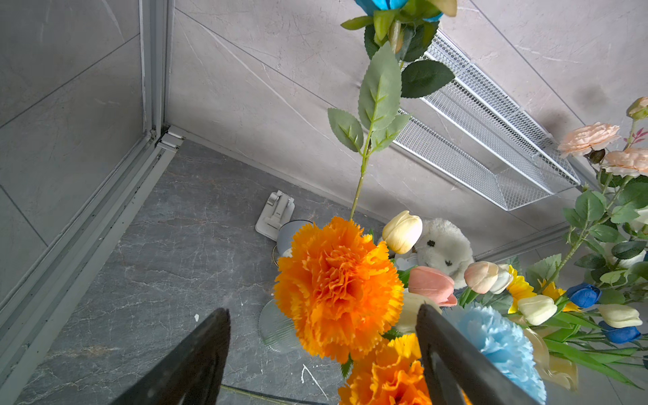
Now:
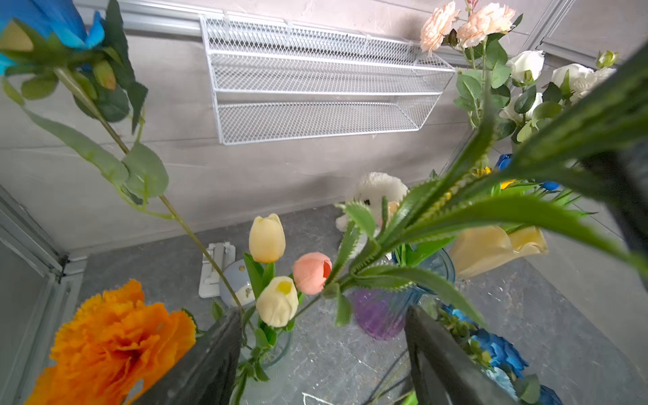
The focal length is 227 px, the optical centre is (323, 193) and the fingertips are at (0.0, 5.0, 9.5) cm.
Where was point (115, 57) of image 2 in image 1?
[424, 32]
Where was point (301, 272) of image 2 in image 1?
[427, 281]
